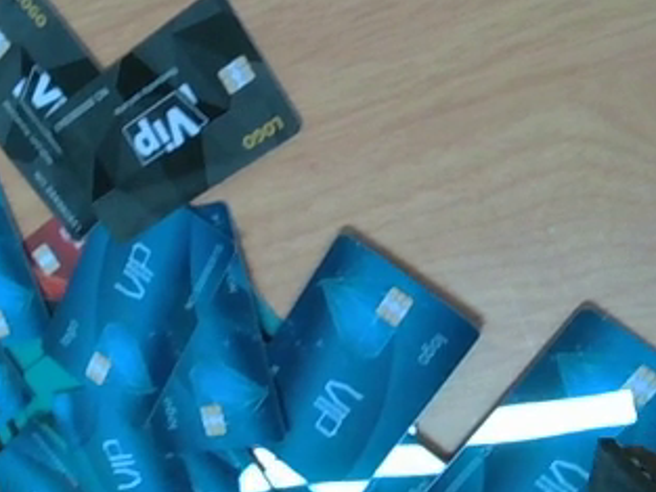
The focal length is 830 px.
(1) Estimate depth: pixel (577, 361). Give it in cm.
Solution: approx. 25.1 centimetres
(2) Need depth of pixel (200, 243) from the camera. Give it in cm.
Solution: approx. 28.3 centimetres
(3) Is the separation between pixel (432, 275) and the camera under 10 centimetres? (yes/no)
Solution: no
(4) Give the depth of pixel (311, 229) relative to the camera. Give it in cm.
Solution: approx. 27.0 centimetres
